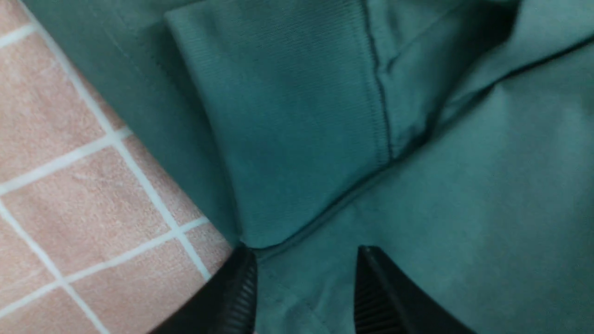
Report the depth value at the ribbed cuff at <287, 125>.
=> Roughly 13.5 centimeters from the viewpoint.
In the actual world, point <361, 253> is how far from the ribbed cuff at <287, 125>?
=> It's about 4.9 centimeters.
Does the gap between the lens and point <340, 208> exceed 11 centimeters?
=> Yes
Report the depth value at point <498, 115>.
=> Looks like 14.0 centimeters.
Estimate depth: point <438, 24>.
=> Looks like 13.1 centimeters.
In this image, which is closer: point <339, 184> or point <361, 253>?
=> Point <361, 253> sits closer.
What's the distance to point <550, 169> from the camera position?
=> Maybe 14.7 centimeters.
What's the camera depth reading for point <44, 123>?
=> Depth: 13.1 centimeters.
